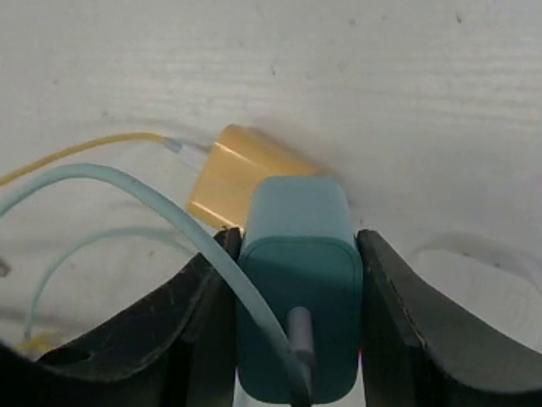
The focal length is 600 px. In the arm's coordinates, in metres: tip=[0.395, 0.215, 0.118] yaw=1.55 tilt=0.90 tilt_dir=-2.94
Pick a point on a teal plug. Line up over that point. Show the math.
Teal plug: at (301, 258)
Where the gripper would land: (373, 213)
Gap right in the picture ≈ 0.010 m, ignoring height (the point only appears left of the landing spot because of the viewpoint)
Gap up in the picture ≈ 0.001 m
Picture right, in the arm's axes = (cos(yaw), sin(yaw)) = (cos(1.55), sin(1.55)) = (0.021, 1.000)
Picture up, in the arm's axes = (-sin(yaw), cos(yaw)) = (-1.000, 0.021)
Move = gap right × picture right + gap up × picture up = 0.010 × (0.021, 1.000) + 0.001 × (-1.000, 0.021) = (-0.001, 0.010) m
New position = tip + move = (0.395, 0.215) + (-0.001, 0.010) = (0.394, 0.225) m
Length of the move = √((-0.001)² + 0.010²) = 0.010 m
Lined up before the move (within 0.02 m)? 0.010 < 0.02, so yes
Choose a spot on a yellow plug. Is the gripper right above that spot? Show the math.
Yellow plug: at (243, 157)
Where the gripper would land: (373, 213)
Gap right in the picture ≈ -0.048 m
Gap up in the picture ≈ 0.024 m
Picture right, in the arm's axes = (cos(yaw), sin(yaw)) = (cos(1.55), sin(1.55)) = (0.021, 1.000)
Picture up, in the arm's axes = (-sin(yaw), cos(yaw)) = (-1.000, 0.021)
Move = gap right × picture right + gap up × picture up = -0.048 × (0.021, 1.000) + 0.024 × (-1.000, 0.021) = (-0.025, -0.047) m
New position = tip + move = (0.395, 0.215) + (-0.025, -0.047) = (0.370, 0.168) m
Length of the move = √((-0.025)² + (-0.047)²) = 0.053 m
Lined up (within 0.02 m)? 0.053 ≥ 0.02, so no
